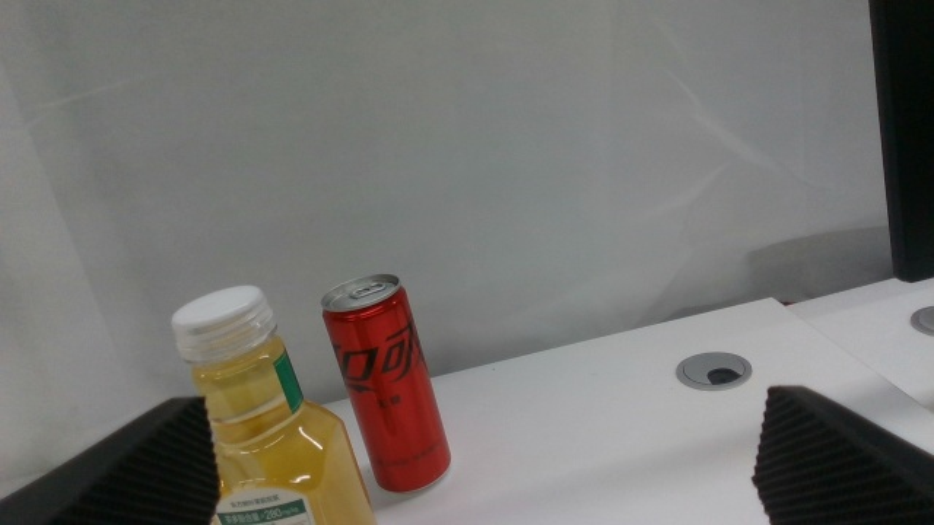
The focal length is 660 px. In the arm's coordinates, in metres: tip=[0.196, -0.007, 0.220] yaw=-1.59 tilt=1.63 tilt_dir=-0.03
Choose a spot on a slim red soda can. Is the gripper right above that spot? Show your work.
Slim red soda can: pixel (388, 382)
Where the gripper would land: below the picture
Gap right in the picture ≈ -0.083 m
Gap up in the picture ≈ 0.284 m
Picture right, in the arm's axes = (cos(yaw), sin(yaw)) = (cos(-1.59), sin(-1.59)) = (-0.019, -1.000)
Picture up, in the arm's axes = (-sin(yaw), cos(yaw)) = (1.000, -0.019)
Move = gap right * picture right + gap up * picture up = -0.083 * (-0.019, -1.000) + 0.284 * (1.000, -0.019) = (0.286, 0.078) m
New position = tip + move = (0.196, -0.007) + (0.286, 0.078) = (0.482, 0.071) m
Length of the move = sqrt(0.286^2 + 0.078^2) = 0.296 m
Lined up (within 0.02 m)? 0.296 >= 0.02, so no
